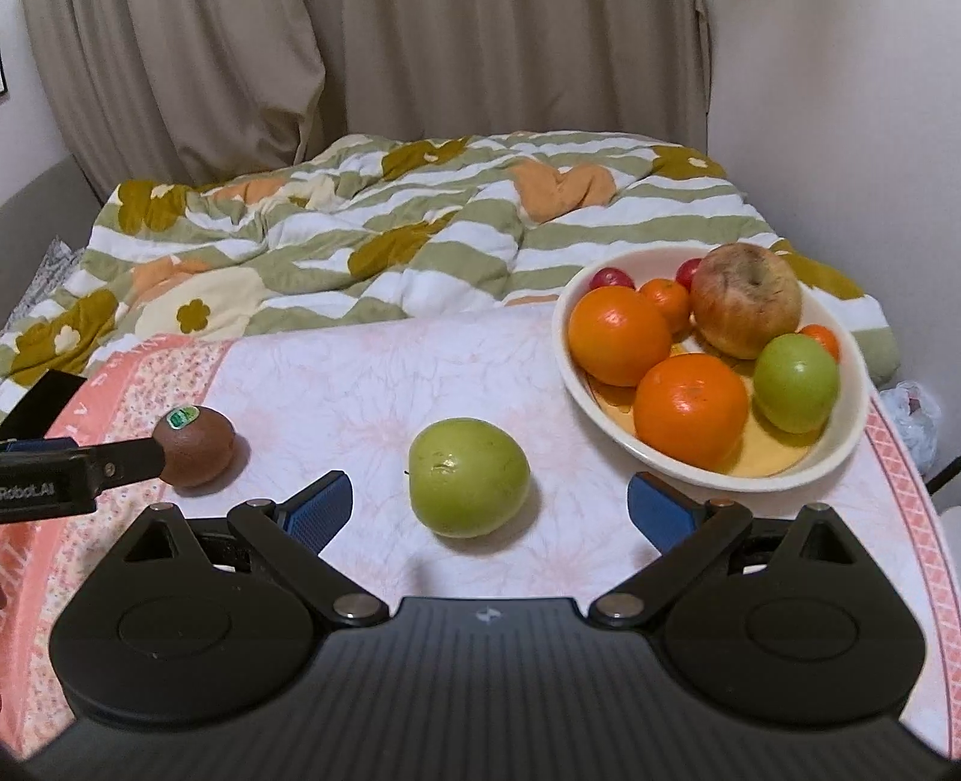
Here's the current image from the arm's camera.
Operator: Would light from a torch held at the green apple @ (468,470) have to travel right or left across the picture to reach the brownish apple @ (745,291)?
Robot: right
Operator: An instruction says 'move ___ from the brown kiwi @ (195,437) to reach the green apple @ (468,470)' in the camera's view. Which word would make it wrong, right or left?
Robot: left
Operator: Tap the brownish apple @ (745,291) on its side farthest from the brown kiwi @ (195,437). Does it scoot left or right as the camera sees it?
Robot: left
